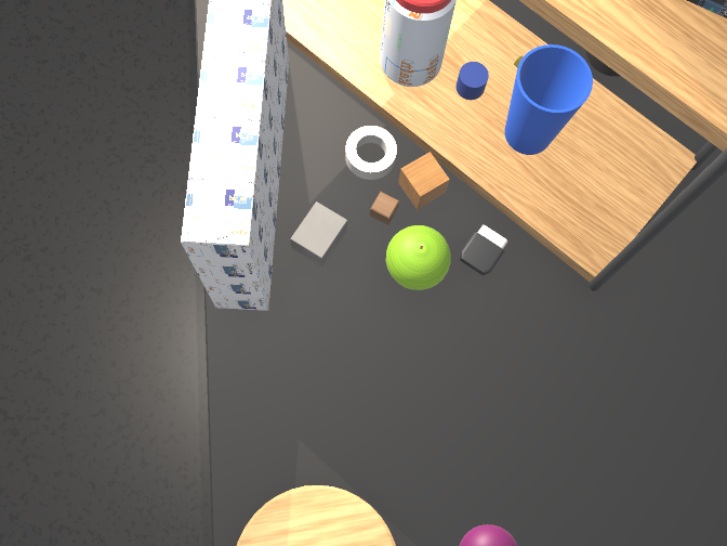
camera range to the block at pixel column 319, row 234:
84 centimeters
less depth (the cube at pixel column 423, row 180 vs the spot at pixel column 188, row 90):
the cube at pixel column 423, row 180
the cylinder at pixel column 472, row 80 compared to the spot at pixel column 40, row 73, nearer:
the cylinder at pixel column 472, row 80
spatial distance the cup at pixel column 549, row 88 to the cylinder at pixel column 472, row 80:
8 centimeters
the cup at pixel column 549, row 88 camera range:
85 centimeters
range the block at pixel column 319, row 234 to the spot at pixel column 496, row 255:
18 centimeters
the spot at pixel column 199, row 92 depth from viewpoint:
69 centimeters
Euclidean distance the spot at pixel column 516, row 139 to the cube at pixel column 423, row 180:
11 centimeters
